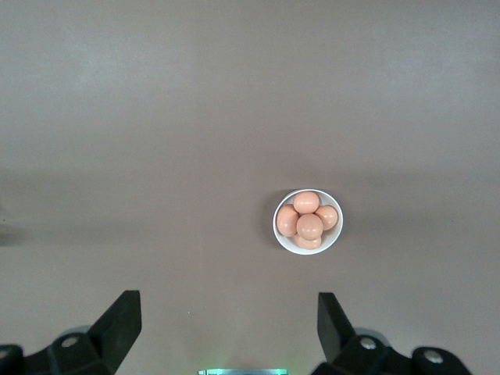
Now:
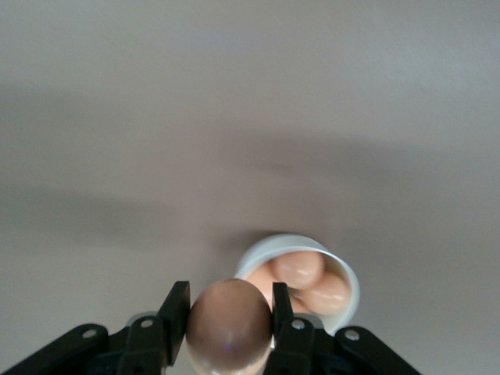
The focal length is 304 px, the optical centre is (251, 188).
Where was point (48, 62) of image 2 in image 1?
[168, 117]
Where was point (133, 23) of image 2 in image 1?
[204, 93]
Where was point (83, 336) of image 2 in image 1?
on the gripper
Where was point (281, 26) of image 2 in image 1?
[273, 81]
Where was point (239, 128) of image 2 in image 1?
[261, 134]
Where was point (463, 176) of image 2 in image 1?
[393, 141]
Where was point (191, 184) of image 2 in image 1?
[240, 167]
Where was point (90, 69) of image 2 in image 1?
[186, 117]
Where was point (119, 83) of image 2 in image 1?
[200, 121]
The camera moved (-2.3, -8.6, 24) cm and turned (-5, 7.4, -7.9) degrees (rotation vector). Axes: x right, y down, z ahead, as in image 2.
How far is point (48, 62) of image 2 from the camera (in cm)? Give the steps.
Same point in image 1: (168, 117)
Lens distortion: small
Without the rotation = (168, 117) rotated by (5, -7.4, 7.9) degrees = (135, 70)
Parallax in x = 135 - 48 = 87 px
Pixels from centre = 135 - 251 = -116 px
Depth = (focal length * move right - pixels from centre * move ahead) / parallax = (304 * (-2.3) - (-116) * 24) / 87 = (-699.2 - (-2784)) / 87 = 2084.8 / 87 = 24.0 cm
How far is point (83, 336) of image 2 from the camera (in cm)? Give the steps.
Same point in image 1: it moves with the camera, so can't triangulate
Depth: about 10.5 cm
